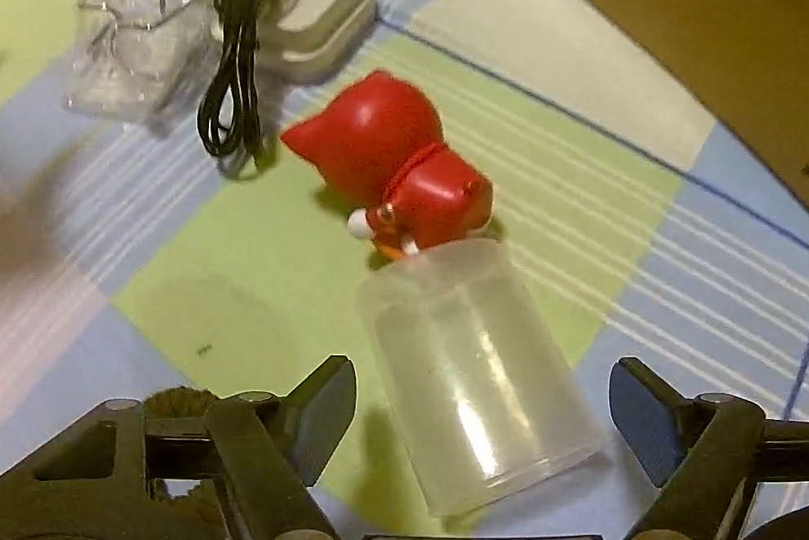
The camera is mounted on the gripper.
the translucent plastic cup or the red figurine farther away	the red figurine
width of the translucent plastic cup in scene	5.0 centimeters
